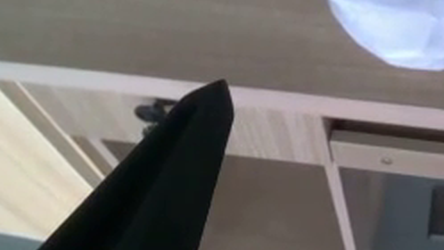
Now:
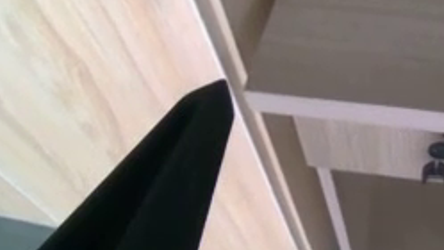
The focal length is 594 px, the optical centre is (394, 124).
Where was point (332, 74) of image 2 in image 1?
[32, 39]
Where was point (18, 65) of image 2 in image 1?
out of view
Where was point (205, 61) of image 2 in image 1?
out of view
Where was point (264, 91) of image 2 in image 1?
out of view
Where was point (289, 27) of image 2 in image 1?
out of view
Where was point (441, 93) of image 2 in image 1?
[129, 56]
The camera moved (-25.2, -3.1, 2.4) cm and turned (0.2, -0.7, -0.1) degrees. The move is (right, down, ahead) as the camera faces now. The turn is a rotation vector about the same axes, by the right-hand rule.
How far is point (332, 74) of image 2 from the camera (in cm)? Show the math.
In image 1: (32, 39)
Lens distortion: small
Without the rotation = (32, 39) rotated by (-0.2, 0.7, 0.1) degrees = (42, 41)
Shift in x = 42 - 332 = -290 px
Pixels from centre = 42 - 394 = -352 px
Depth = (focal length * move right - pixels from centre * move ahead) / shift = (594 * (-25.2) - (-352) * 2.4) / (-290) = (-14968.8 - (-844.8)) / (-290) = -14124 / (-290) = 48.7 cm
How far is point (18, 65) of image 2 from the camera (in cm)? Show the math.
In image 1: out of view, so can't triangulate
Depth by eye ≈ 59.4 cm
